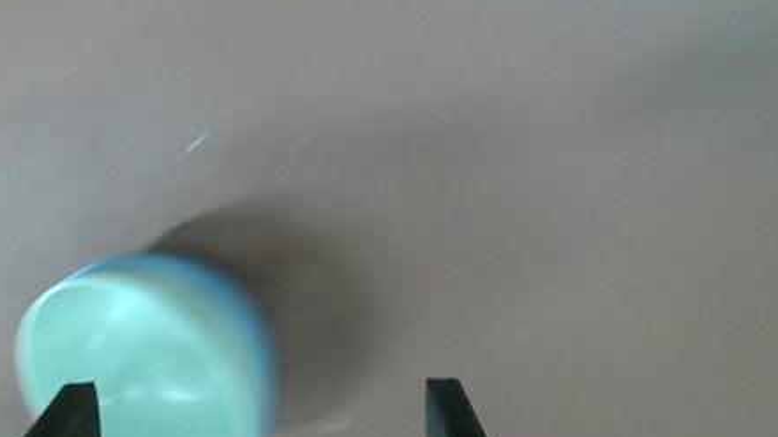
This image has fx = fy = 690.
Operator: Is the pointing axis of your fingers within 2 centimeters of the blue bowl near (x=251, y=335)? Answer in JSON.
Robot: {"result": false}
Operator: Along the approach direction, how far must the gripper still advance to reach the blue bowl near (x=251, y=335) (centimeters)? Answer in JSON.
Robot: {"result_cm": 16.2}
